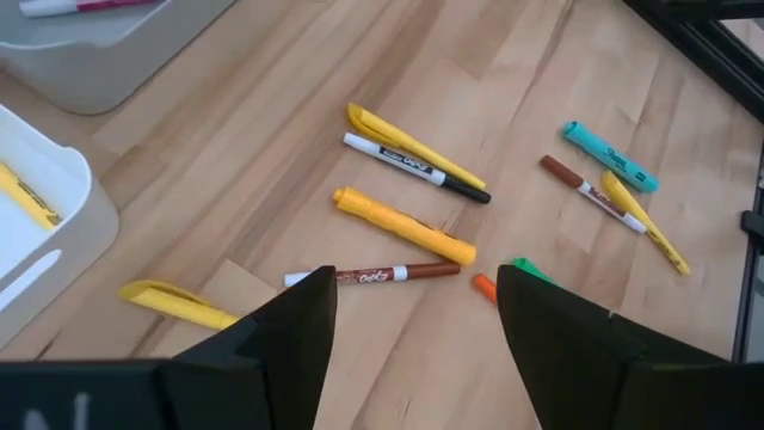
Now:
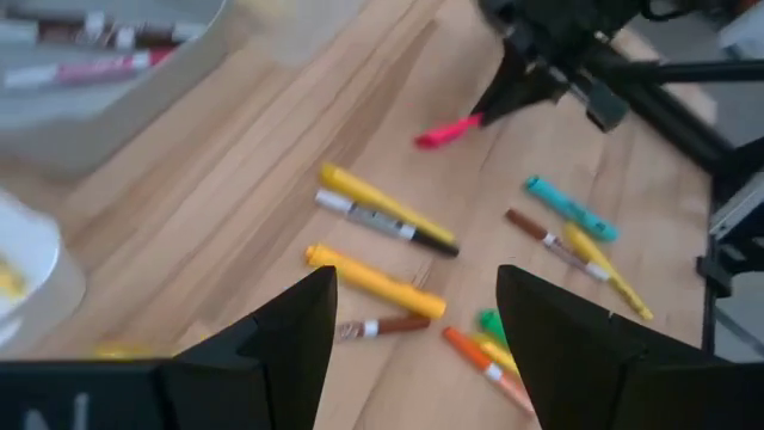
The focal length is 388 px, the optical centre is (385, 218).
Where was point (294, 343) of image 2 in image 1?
on the gripper
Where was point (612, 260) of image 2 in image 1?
[651, 213]
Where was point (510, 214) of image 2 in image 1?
[545, 161]
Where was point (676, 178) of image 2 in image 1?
[725, 128]
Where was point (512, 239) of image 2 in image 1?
[546, 187]
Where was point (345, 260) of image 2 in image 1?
[375, 205]
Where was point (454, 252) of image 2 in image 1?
[485, 200]
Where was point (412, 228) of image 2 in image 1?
[442, 175]
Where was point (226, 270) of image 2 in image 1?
[254, 210]
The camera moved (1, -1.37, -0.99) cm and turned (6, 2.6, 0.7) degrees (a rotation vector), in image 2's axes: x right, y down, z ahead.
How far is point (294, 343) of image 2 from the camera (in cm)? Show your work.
In image 1: it moves with the camera, so can't triangulate
Depth: about 7.0 cm
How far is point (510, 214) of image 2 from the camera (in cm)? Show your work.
In image 1: (545, 161)
Lens distortion: small
Without the rotation = (545, 161) rotated by (-6, -2.6, -0.7) degrees = (523, 201)
Shift in x = 523 - 510 = 13 px
Pixels from centre = 523 - 385 = 138 px
Depth = (focal length * move right - pixels from centre * move ahead) / shift = (388 * 1 - 138 * (-0.99)) / 13 = (388 - (-136.62)) / 13 = 524.62 / 13 = 40.4 cm
